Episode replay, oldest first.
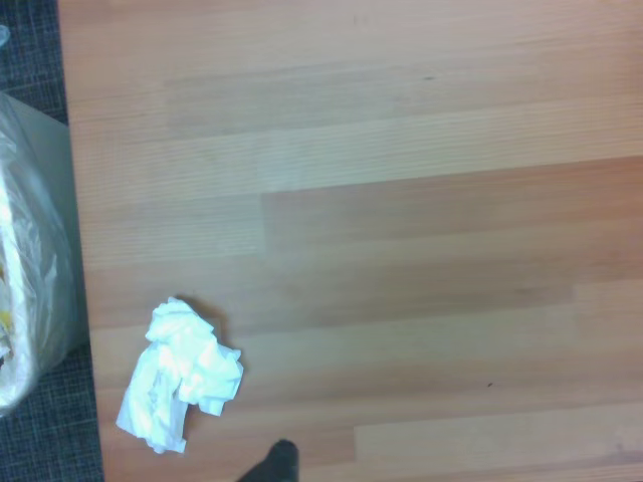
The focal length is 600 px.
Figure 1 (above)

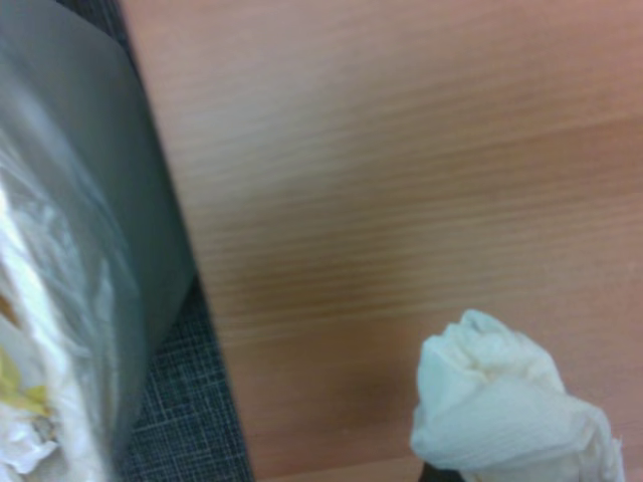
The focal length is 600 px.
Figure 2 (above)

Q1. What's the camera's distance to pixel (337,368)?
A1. 187 millimetres

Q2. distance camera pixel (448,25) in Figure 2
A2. 162 millimetres

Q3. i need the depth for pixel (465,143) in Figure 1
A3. 441 millimetres

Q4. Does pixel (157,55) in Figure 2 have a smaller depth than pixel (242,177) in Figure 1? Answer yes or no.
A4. Yes

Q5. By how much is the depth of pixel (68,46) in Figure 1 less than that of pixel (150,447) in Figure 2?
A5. 180 millimetres

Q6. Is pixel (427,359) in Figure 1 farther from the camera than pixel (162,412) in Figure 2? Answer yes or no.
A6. No

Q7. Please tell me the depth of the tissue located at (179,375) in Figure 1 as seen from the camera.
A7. 427 millimetres

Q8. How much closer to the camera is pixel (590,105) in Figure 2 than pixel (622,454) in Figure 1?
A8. 276 millimetres

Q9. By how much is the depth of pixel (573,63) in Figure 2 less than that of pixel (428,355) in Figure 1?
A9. 278 millimetres

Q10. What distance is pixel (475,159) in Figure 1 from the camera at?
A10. 441 millimetres

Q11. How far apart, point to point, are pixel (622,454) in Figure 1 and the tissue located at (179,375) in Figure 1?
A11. 324 millimetres

